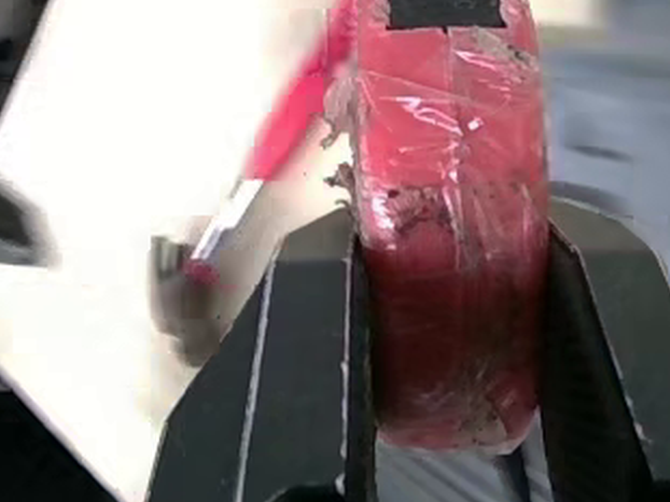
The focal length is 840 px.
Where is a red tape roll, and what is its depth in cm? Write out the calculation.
Position in the image: (438, 128)
Endpoints: (354, 197), (546, 191)
Span in the image = √((546 − 354)² + (197 − 191)²) = 192 px
True span ≈ 1.8 cm
Distance = focal length × true span ÷ span in the image = 840 × 1.8 ÷ 192 = 7.9 cm
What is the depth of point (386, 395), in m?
0.082
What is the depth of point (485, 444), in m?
0.088
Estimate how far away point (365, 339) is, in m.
0.071
